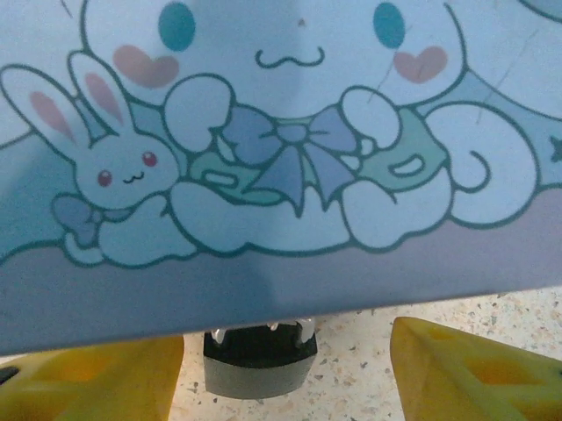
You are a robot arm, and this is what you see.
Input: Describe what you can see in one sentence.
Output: A flat pale blue object printed with a white cartoon character and a small bunny fills most of the view, with two yellow gripper fingers and a dark piece below it over a speckled pale surface.
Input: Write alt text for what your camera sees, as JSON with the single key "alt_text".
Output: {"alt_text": "Close view of a pastel cartoon print with a white character wearing a bow and a small bunny, above yellow gripper fingers and a speckled surface."}
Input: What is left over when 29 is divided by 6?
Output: A remainder of 5
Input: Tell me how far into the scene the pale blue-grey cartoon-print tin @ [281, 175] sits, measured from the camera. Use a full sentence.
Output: By my estimate, the pale blue-grey cartoon-print tin @ [281, 175] is 5.1 cm from the camera.
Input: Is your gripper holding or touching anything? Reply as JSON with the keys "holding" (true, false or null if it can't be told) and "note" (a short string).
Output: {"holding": null, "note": "A flat cartoon-printed object is right in front of the yellow fingers, but contact can't be seen clearly."}
